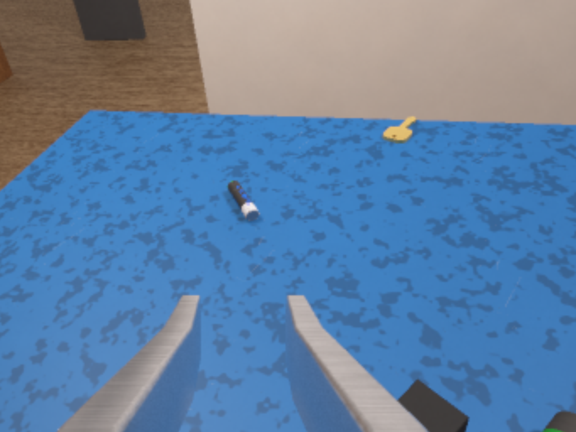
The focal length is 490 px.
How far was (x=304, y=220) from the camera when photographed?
0.367 meters

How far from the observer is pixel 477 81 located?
2.629 ft

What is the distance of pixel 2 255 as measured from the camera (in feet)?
1.162

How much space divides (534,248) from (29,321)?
32.5cm

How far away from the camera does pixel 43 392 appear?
26.5 cm

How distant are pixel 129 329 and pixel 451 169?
27.3 cm

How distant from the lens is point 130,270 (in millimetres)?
335

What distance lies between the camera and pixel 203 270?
33.1cm

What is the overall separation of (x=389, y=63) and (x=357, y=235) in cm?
54.1

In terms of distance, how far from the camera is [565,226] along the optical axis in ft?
1.135

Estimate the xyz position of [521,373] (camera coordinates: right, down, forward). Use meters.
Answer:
(0.116, 0.078, 0.264)

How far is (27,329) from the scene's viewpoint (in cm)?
29.9

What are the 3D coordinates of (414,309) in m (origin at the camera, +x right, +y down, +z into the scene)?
(0.073, 0.054, 0.298)

